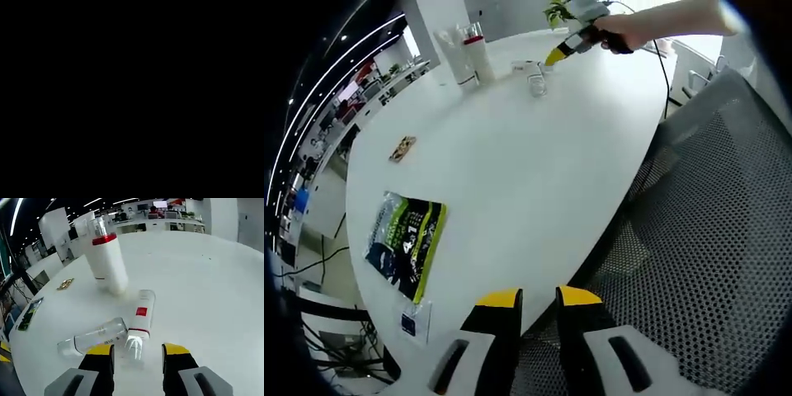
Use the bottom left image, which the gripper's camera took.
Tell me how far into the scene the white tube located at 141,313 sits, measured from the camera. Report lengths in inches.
5.9 in
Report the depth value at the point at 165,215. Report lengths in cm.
266.7 cm
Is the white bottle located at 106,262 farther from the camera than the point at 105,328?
Yes
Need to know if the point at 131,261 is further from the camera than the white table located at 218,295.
Yes
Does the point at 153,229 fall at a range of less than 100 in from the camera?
Yes
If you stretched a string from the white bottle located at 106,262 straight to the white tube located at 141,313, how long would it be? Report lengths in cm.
10.9 cm
